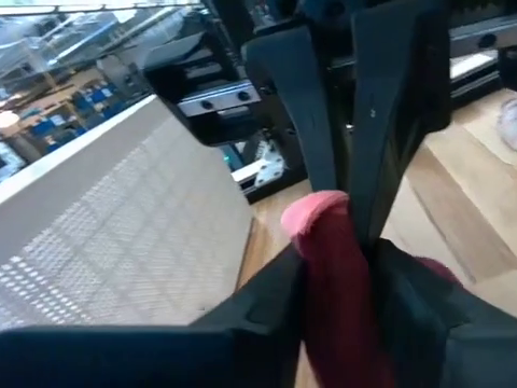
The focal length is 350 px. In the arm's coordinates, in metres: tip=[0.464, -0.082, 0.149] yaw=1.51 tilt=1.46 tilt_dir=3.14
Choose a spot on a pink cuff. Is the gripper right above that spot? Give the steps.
Pink cuff: pixel (313, 210)
Going straight down, the gripper lands: below the picture
Offset right in the picture ~ 0.002 m
Offset up in the picture ~ -0.010 m (measured in the arm's xy plane; from this camera angle, the point appears above the landing spot)
Picture right, in the arm's axes = (cos(yaw), sin(yaw)) = (cos(1.51), sin(1.51)) = (0.061, 0.998)
Picture up, in the arm's axes = (-sin(yaw), cos(yaw)) = (-0.998, 0.061)
Move = offset right * picture right + offset up * picture up = 0.002 * (0.061, 0.998) + (-0.010) * (-0.998, 0.061) = (0.010, 0.001) m
Target = tip + move = (0.464, -0.082) + (0.010, 0.001) = (0.474, -0.081) m
Length of the move = sqrt(0.010**2 + 0.001**2) = 0.010 m
Lined up (within 0.02 m)? 0.010 < 0.02, so yes
